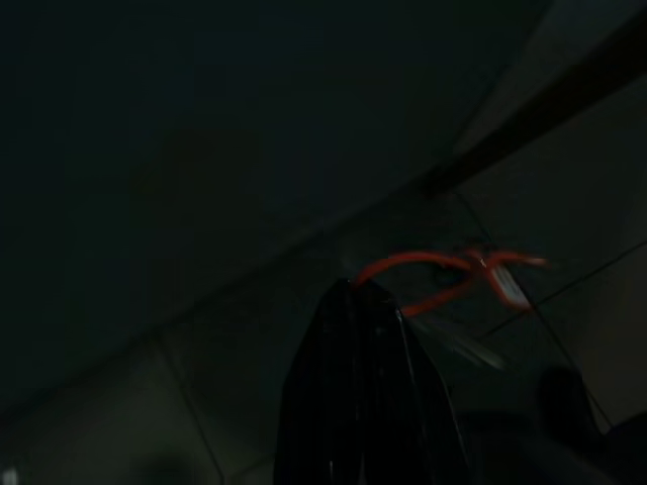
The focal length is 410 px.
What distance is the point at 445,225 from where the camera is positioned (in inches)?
24.61

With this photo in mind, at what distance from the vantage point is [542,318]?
0.605 meters

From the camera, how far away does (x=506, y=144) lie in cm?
43.1

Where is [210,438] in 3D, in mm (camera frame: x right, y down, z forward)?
(-174, 295, 611)

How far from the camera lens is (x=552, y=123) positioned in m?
0.369

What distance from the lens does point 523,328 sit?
1.979 feet

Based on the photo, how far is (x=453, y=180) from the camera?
1.873 ft

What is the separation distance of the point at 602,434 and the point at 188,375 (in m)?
0.616

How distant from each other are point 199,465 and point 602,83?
0.683 metres

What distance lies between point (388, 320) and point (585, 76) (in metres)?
0.339

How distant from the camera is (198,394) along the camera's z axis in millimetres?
620

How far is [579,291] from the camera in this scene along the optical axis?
0.611 meters

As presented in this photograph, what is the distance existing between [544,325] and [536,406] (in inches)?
4.67

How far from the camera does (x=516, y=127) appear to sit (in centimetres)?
40.4

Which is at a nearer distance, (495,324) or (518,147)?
(518,147)

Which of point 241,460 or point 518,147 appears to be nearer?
point 518,147

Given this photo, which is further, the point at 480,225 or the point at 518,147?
the point at 480,225

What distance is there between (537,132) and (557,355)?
0.372 meters

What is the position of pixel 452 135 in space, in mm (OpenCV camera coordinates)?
(158, -135, 497)

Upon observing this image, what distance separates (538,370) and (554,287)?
0.127m

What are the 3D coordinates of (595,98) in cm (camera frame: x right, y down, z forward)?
(22.2, -12.0, 32.6)
